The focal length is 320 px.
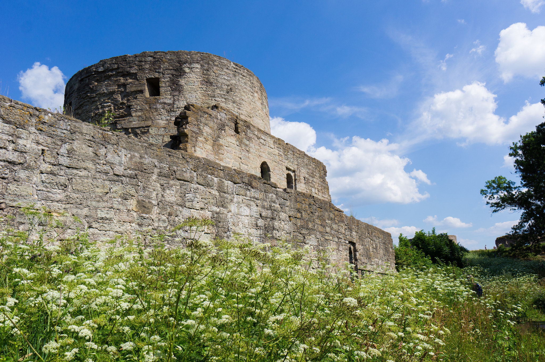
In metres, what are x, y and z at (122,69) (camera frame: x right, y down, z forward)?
(-5.11, -3.79, 10.91)

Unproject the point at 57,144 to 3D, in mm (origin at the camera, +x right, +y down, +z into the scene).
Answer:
(-2593, -439, 3852)

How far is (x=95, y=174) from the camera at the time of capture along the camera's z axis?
13.4ft

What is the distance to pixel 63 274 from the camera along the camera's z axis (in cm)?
239

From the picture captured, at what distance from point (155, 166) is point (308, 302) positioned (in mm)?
3152

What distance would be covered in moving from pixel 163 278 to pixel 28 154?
259 centimetres

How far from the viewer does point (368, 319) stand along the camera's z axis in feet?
7.68

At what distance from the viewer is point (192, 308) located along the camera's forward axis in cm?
240

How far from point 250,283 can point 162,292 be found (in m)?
0.57

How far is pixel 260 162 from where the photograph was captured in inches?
395

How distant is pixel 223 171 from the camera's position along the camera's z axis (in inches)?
215

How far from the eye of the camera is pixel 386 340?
220cm

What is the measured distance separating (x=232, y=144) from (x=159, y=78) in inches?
165

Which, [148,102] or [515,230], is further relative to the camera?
[515,230]

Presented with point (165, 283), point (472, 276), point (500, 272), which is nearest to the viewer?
point (165, 283)

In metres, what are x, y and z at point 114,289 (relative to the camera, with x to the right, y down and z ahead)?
(-1.10, 0.75, 2.22)

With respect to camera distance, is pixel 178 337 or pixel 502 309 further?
pixel 502 309

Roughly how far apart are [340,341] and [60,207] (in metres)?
3.42

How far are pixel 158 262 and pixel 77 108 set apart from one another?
11.0 meters

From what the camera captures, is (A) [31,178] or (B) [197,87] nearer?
(A) [31,178]

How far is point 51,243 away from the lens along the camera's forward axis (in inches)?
139

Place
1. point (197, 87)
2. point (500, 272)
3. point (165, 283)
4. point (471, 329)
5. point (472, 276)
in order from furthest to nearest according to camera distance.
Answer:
point (500, 272)
point (197, 87)
point (472, 276)
point (471, 329)
point (165, 283)

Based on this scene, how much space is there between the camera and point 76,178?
393 cm
